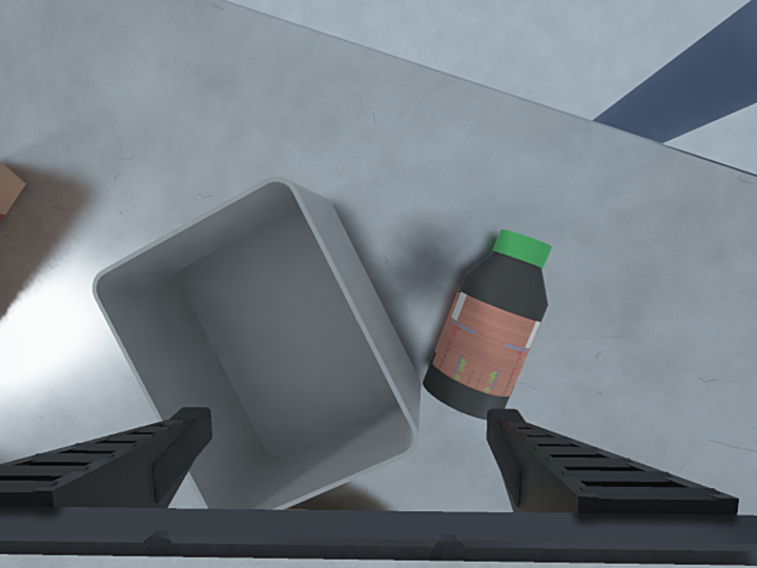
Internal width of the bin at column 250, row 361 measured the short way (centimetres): 11.7
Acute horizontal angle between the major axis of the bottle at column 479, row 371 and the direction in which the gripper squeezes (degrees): 70
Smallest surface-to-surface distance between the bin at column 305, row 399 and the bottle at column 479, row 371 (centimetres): 0.4
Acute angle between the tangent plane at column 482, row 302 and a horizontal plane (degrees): 32
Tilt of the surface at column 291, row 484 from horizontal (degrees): 90
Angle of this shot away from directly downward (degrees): 8
